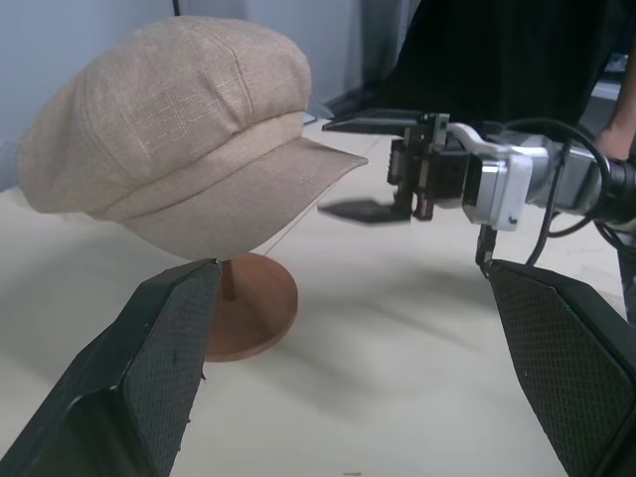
Work out whether the spot at pixel (383, 337) or the spot at pixel (175, 363) is the more distant one. The spot at pixel (383, 337)
Which would the camera see as farther away: the spot at pixel (216, 26) or the spot at pixel (571, 433)? The spot at pixel (216, 26)
Tell me by how much the spot at pixel (619, 179) is farther from the camera than the spot at pixel (473, 207). Approx. 54 mm
